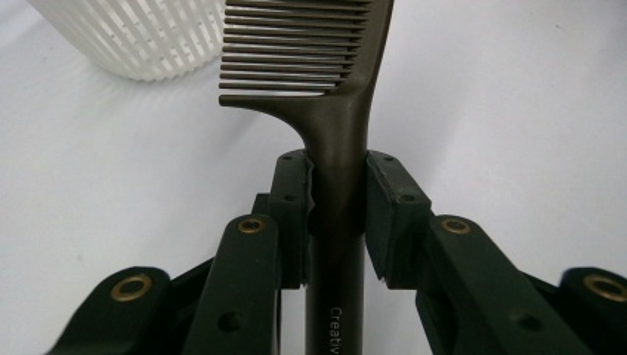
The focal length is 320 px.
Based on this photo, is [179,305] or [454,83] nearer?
[179,305]

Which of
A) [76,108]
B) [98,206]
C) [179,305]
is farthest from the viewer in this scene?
[76,108]

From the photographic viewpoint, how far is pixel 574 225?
0.524 feet

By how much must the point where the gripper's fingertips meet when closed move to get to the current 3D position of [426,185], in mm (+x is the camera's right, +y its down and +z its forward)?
(49, 2, 57)

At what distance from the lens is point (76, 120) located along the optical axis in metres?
0.187

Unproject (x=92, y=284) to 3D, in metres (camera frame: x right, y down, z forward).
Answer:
(-0.106, 0.051, 0.153)

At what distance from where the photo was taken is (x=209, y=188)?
0.170 m

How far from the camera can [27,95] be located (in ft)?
0.639

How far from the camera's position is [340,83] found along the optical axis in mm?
83

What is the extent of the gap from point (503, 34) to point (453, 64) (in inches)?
1.71

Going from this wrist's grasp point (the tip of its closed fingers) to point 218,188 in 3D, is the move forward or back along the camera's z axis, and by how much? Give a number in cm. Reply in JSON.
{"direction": "forward", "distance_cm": 5.8}

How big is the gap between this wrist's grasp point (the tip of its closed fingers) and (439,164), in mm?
85

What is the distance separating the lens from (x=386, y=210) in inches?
3.01

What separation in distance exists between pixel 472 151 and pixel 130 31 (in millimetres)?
187

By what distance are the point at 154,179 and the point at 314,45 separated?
0.130m

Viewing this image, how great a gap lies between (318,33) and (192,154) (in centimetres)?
12.0

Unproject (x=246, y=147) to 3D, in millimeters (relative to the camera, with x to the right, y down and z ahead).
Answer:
(-38, -17, 179)

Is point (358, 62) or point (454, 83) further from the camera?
point (454, 83)

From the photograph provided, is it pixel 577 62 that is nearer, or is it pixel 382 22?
pixel 382 22

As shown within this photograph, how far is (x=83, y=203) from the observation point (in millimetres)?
168

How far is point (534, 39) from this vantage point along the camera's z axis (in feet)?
0.669

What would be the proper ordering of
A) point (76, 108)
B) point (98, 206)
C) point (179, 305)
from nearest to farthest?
point (179, 305)
point (98, 206)
point (76, 108)

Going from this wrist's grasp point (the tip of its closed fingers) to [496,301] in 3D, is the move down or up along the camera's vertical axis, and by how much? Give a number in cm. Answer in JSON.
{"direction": "down", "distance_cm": 1.8}

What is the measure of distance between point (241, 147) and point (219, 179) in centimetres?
2.2

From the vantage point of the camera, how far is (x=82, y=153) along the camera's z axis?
179mm

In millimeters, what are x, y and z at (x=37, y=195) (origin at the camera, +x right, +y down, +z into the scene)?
(-148, 10, 170)
